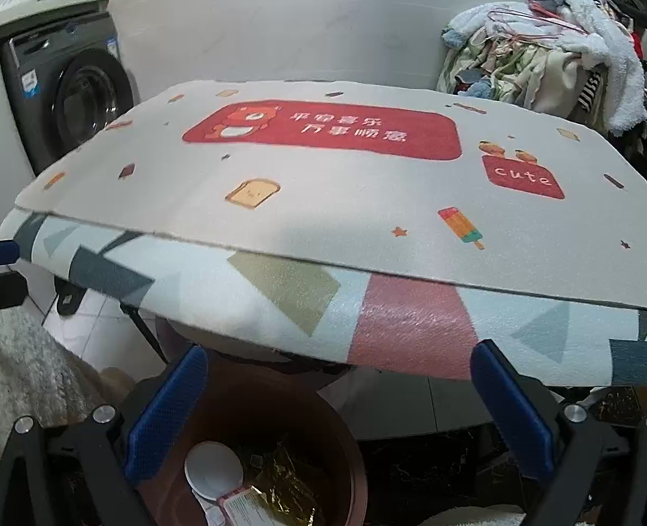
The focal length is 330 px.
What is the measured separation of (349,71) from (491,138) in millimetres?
956

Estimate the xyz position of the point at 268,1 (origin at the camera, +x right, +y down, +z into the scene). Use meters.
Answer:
(-0.221, -0.964, 0.931)

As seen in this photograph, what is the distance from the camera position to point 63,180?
0.362 meters

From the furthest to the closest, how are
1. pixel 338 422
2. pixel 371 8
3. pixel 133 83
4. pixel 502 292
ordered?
pixel 133 83, pixel 371 8, pixel 338 422, pixel 502 292

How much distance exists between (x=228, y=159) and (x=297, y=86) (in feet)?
1.086

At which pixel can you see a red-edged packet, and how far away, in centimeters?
[256,523], 30.1 centimeters

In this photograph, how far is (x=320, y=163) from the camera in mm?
330

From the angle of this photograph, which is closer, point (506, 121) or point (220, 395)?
point (220, 395)

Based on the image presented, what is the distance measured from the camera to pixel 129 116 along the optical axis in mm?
527

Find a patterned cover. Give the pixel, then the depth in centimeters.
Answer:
[339,187], 29.5 centimeters

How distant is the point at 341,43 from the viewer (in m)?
1.055

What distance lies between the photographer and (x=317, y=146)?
36.3 centimetres

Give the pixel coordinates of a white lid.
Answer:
[213,467]

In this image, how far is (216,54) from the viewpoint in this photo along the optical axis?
107.1cm

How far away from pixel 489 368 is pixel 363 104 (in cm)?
48.4

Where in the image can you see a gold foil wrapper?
(287, 489)

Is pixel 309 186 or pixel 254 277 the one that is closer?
pixel 254 277

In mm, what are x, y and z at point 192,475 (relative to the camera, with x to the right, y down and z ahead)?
(-182, 291, 357)

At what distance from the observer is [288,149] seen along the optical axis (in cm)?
36.0

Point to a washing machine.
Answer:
[70, 96]

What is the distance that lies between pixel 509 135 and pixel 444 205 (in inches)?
9.62

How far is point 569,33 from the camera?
541mm
